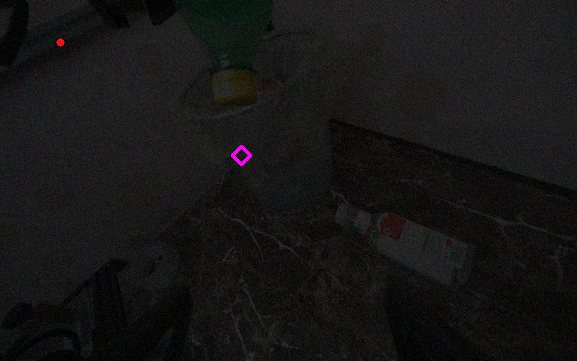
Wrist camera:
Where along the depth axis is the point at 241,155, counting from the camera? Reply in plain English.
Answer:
The range from the camera to the point at 241,155 is 33.5 cm.
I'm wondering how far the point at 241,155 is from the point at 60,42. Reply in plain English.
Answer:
As the crow flies, the point at 60,42 to the point at 241,155 is 37.3 cm.
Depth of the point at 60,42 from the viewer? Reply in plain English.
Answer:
The point at 60,42 is at a depth of 35.3 cm.
